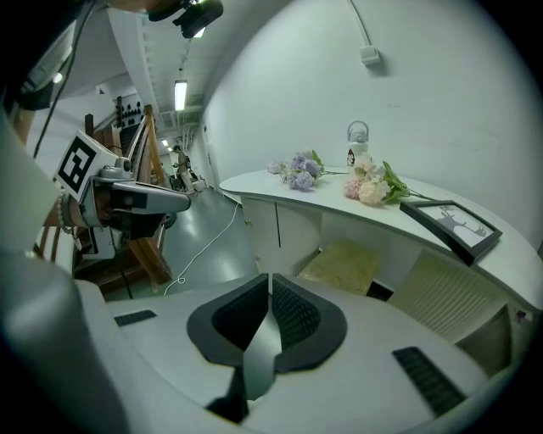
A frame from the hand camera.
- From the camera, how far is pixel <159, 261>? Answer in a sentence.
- Relative to the camera, pixel <159, 261> sits at a depth of 86.1 cm.
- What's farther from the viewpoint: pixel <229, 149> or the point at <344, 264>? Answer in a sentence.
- Comparing the point at <344, 264> and pixel <229, 149>, the more distant object is pixel <229, 149>.
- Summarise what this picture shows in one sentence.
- A gripper-mounted fisheye camera looks towards a white table holding flowers, a bottle and a framed picture in an indoor room.
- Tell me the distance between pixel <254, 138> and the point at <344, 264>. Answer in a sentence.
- Between pixel <254, 138> and the point at <344, 264>, the distance is 139.3 cm.
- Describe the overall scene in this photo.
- A wide-angle view shows a gripper in the foreground facing a white curved-looking table against a pale wall. Two bunches of flowers, a bottle with a loop handle and a dark-framed picture sit on the table. On the left, another device with a black-and-white square marker can be seen, with wooden frames and a corridor behind it.
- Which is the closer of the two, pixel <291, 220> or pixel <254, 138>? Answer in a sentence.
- Measured from the camera, the closer of pixel <291, 220> and pixel <254, 138> is pixel <291, 220>.
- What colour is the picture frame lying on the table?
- The picture frame is black.
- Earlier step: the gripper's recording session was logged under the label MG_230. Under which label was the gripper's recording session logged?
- The recording session was logged under the label MG_230.
